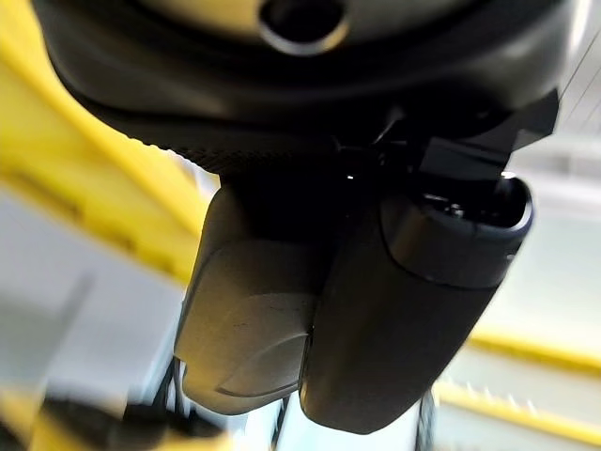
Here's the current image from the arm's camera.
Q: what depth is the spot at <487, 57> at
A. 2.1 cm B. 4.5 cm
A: B.
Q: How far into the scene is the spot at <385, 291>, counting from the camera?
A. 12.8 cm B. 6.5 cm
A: B.
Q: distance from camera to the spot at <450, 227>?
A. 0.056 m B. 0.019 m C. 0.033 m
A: A.
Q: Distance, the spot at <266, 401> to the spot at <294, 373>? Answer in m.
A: 0.027 m.
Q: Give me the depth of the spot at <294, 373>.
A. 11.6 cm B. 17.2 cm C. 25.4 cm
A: A.
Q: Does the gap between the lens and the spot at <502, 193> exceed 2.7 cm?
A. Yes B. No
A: A.
